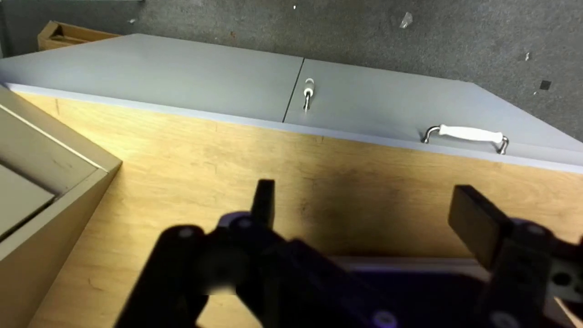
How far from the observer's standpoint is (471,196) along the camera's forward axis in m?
0.143

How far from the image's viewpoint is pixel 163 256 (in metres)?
0.104

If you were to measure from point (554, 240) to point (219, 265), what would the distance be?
11.3 centimetres

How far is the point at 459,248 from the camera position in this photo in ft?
1.643

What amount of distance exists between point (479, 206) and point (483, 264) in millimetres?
23

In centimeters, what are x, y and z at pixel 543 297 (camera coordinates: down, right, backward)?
(3.2, 6.0, -8.0)

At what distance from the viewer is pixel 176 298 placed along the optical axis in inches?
3.43

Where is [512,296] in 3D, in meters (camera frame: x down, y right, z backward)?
(0.031, 0.051, -0.079)

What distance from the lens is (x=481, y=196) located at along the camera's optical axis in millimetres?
143

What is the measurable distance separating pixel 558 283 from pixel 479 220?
0.032 meters

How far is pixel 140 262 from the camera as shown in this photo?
0.527 m

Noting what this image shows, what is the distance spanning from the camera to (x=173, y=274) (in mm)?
96

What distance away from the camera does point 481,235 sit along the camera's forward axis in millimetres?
133

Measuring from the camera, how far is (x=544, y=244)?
10.8 centimetres

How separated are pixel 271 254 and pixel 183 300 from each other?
1.04 inches

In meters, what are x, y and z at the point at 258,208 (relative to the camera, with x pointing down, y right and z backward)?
(0.017, -0.014, -0.136)
